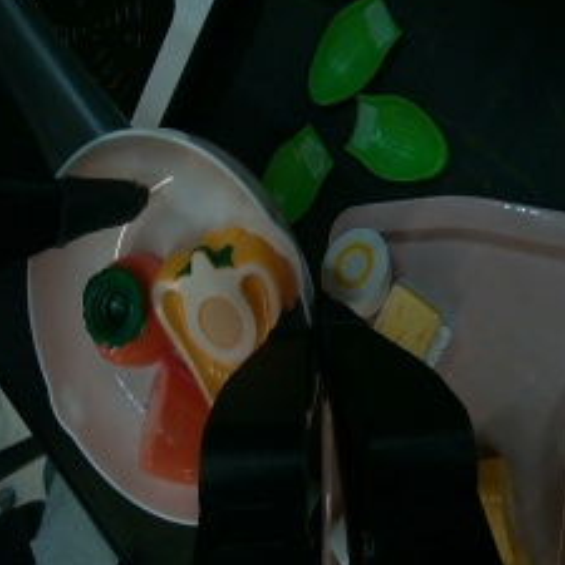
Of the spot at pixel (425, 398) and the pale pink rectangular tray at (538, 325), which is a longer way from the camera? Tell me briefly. That's the pale pink rectangular tray at (538, 325).
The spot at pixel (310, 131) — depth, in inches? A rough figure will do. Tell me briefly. About 9 inches.
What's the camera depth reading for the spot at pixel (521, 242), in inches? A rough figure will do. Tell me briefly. Its depth is about 8 inches.
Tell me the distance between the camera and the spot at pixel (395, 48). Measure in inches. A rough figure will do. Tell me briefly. That's 8 inches.
